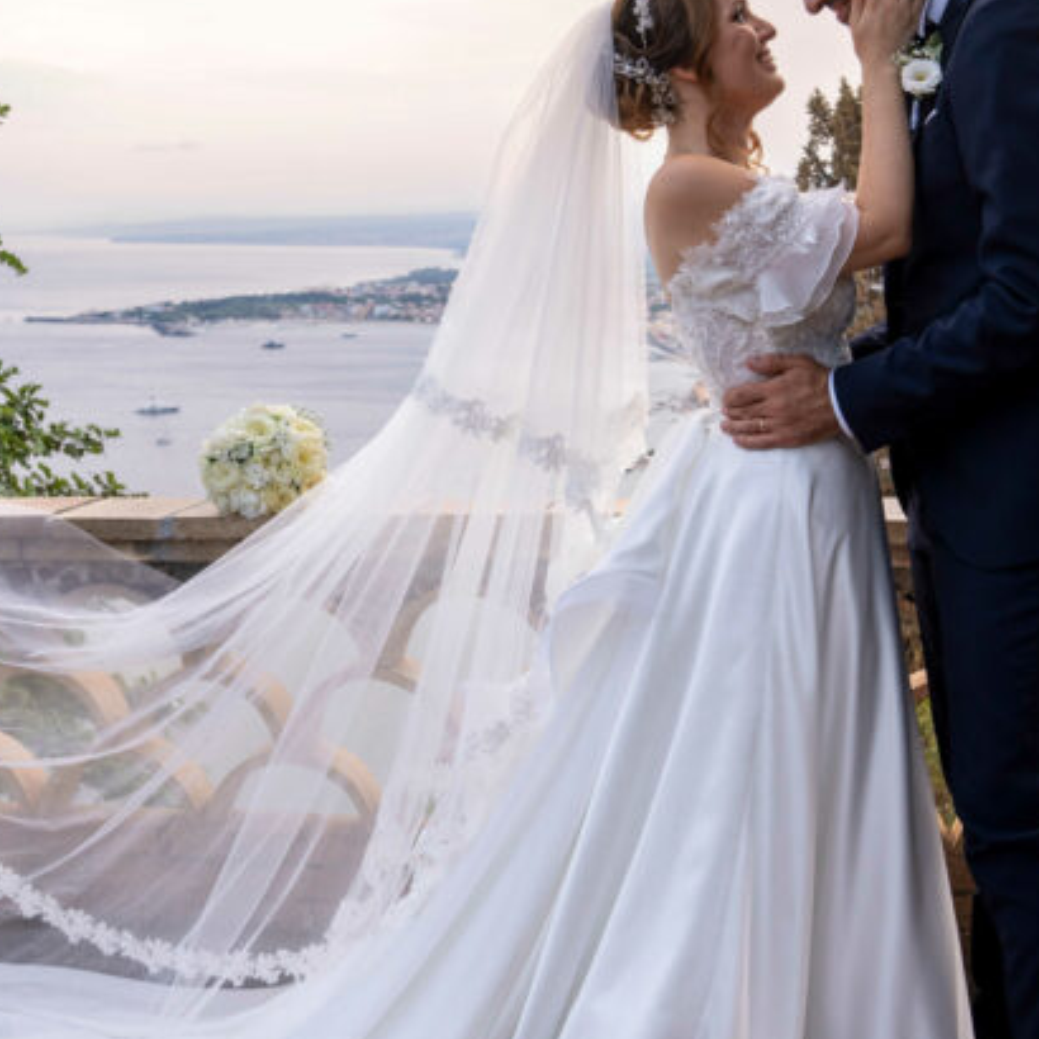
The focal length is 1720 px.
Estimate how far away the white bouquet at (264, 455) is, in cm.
346.6
